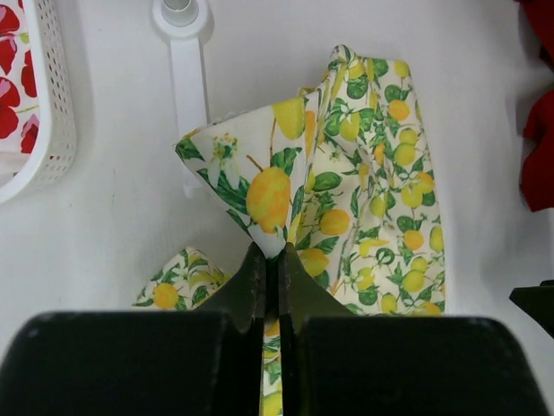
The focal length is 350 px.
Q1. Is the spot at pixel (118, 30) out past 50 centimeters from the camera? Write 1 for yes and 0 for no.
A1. 0

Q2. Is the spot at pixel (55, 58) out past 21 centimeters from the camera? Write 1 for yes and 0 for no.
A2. 1

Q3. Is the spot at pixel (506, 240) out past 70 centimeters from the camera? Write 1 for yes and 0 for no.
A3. 0

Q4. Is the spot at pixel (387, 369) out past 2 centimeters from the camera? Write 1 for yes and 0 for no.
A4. 1

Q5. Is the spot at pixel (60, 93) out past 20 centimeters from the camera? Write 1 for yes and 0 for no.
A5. 1

